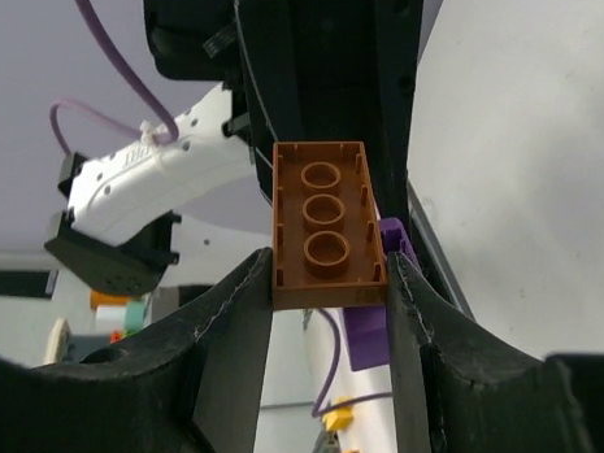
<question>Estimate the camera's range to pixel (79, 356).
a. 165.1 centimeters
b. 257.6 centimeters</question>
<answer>b</answer>
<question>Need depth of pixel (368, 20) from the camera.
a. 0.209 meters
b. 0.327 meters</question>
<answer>a</answer>
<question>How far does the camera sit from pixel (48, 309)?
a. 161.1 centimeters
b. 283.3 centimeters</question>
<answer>b</answer>
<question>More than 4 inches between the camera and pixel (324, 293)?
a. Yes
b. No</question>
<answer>a</answer>
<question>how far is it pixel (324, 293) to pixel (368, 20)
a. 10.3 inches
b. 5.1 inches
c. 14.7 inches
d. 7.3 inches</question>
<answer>b</answer>
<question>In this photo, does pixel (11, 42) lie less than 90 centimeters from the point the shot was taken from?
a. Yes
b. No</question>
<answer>a</answer>
